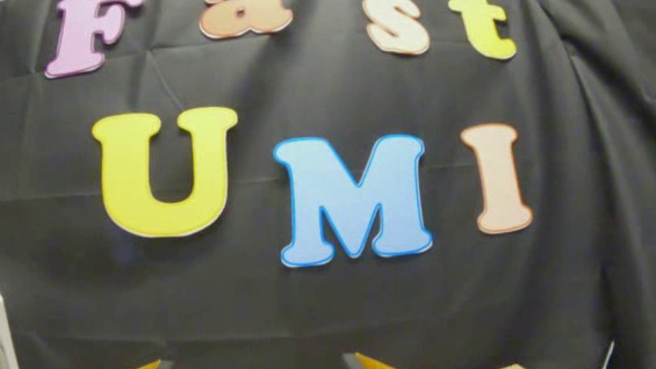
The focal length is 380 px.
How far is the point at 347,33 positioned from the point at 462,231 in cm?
65.0

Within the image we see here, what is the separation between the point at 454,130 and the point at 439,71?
0.632ft

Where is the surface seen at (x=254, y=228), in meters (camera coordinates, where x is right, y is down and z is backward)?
(-0.162, 0.110, -0.807)

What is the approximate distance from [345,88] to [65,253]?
2.713ft

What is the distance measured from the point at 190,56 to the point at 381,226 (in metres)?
0.67

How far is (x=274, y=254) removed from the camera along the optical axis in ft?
2.64

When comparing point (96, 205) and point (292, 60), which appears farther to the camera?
point (292, 60)

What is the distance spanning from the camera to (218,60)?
2.792 ft

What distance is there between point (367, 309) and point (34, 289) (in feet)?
2.71

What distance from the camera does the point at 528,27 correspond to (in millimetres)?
1019

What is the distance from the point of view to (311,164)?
2.777ft

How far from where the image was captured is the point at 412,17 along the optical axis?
38.29 inches

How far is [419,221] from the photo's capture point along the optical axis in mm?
873

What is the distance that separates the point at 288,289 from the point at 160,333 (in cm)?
32.5

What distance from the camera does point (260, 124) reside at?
2.774 feet

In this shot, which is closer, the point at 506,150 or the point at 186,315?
the point at 186,315

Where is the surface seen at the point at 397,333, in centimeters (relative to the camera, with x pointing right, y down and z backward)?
(18.3, 40.2, -82.3)

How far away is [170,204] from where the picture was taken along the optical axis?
2.541 feet

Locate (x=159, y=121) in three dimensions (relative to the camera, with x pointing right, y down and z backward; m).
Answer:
(-0.393, -0.177, -0.801)

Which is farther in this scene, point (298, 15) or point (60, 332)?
point (298, 15)

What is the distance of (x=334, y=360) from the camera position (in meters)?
0.79
